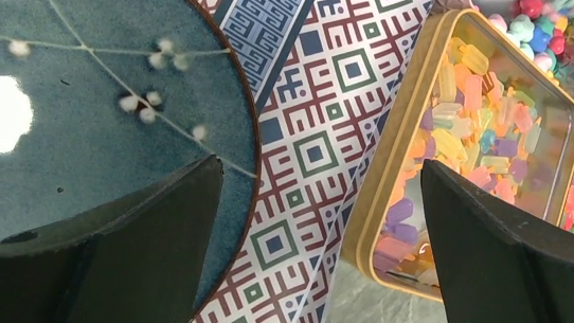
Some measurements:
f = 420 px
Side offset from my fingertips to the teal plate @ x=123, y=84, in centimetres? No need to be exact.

left by 10 cm

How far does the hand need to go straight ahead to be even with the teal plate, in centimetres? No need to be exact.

6 cm

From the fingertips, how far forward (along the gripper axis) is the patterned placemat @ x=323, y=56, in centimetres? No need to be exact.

12 cm

